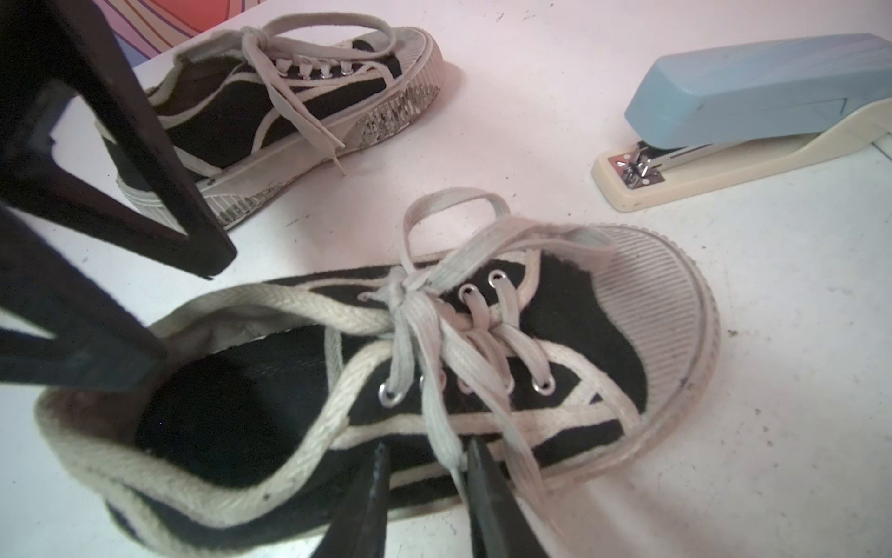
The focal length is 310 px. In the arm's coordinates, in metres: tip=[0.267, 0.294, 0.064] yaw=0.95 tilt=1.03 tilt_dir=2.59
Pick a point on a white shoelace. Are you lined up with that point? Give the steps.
White shoelace: pixel (438, 338)
Where the gripper would land if it went straight down: (433, 457)
Error right in the image ~ 0.003 m
Error up in the image ~ 0.029 m
Image right, in the arm's axes = (cos(yaw), sin(yaw)) = (cos(0.95), sin(0.95)) = (0.582, 0.813)
Image up, in the arm's axes = (-sin(yaw), cos(yaw)) = (-0.813, 0.582)
Move = error right * image right + error up * image up = 0.003 * (0.582, 0.813) + 0.029 * (-0.813, 0.582) = (-0.022, 0.019) m
New position = tip + move = (0.267, 0.294) + (-0.022, 0.019) = (0.245, 0.313) m
Distance to move = sqrt((-0.022)**2 + 0.019**2) = 0.029 m
Lined up (within 0.02 m)? 0.029 >= 0.02, so no
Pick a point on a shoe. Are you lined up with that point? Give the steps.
Shoe: pixel (540, 342)
Where the gripper would land if it went straight down: (433, 457)
Error right in the image ~ 0.042 m
Error up in the image ~ 0.041 m
Image right, in the arm's axes = (cos(yaw), sin(yaw)) = (cos(0.95), sin(0.95)) = (0.582, 0.813)
Image up, in the arm's axes = (-sin(yaw), cos(yaw)) = (-0.813, 0.582)
Move = error right * image right + error up * image up = 0.042 * (0.582, 0.813) + 0.041 * (-0.813, 0.582) = (-0.009, 0.058) m
New position = tip + move = (0.267, 0.294) + (-0.009, 0.058) = (0.258, 0.352) m
Distance to move = sqrt((-0.009)**2 + 0.058**2) = 0.059 m
Lined up (within 0.02 m)? 0.059 >= 0.02, so no
